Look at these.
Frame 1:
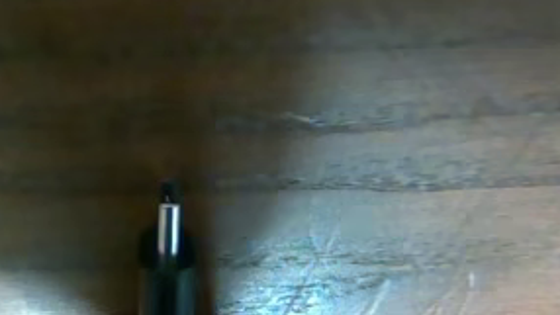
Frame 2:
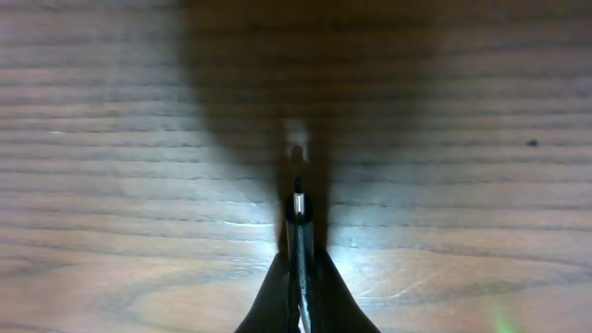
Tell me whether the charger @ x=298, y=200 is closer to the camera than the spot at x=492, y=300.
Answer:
yes
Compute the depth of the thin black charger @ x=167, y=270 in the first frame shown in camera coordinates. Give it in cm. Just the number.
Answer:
8.1
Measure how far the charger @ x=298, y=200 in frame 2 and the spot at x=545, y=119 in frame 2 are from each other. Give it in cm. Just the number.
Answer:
5.7
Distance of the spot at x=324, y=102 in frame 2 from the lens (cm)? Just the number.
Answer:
6.2
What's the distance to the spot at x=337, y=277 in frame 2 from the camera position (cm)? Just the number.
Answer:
7.1
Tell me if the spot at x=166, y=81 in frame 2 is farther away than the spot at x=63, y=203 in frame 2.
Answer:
no
